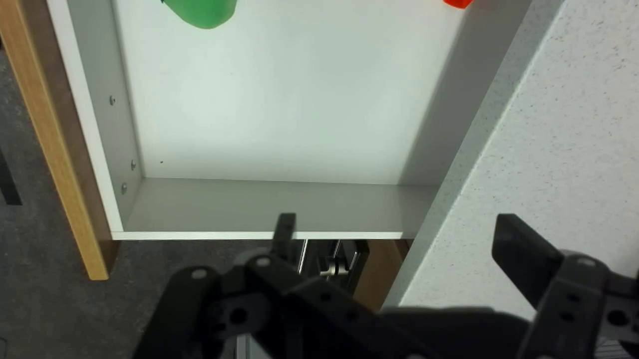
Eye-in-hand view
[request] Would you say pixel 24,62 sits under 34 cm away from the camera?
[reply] yep
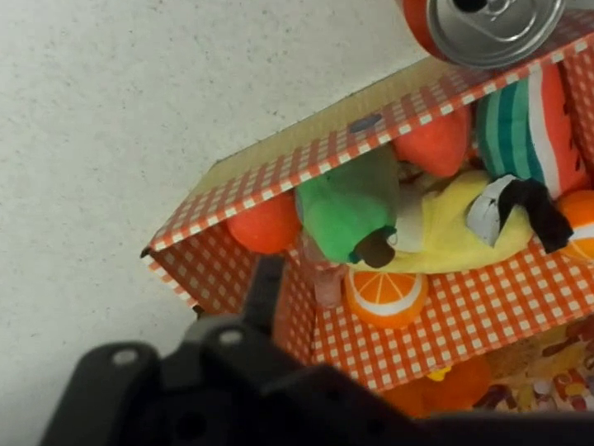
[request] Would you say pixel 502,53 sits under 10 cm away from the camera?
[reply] nope
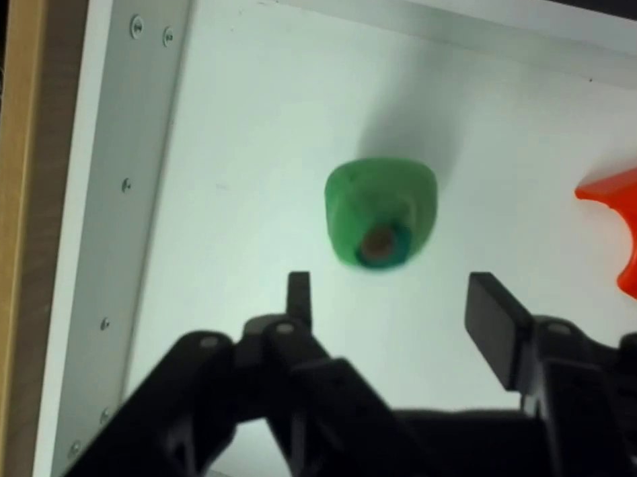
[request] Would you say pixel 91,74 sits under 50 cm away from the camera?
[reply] yep
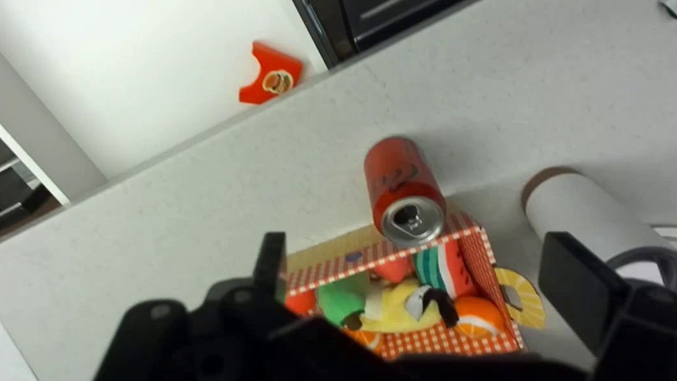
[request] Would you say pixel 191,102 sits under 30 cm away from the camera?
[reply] nope
